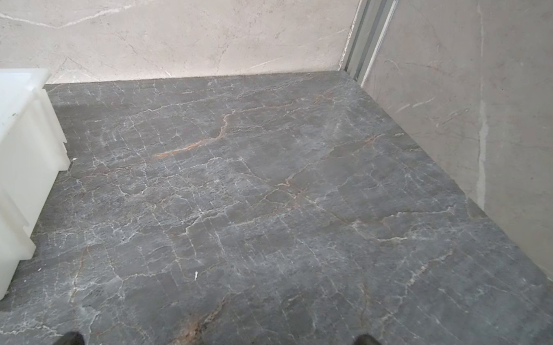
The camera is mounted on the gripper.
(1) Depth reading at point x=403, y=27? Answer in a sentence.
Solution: Along the camera's viewing axis, point x=403, y=27 is 43.6 cm out.
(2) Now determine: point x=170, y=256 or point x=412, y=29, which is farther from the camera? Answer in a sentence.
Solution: Of point x=170, y=256 and point x=412, y=29, the more remote from the camera is point x=412, y=29.
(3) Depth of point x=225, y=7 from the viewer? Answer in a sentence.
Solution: The camera sees point x=225, y=7 at a depth of 39.0 cm.
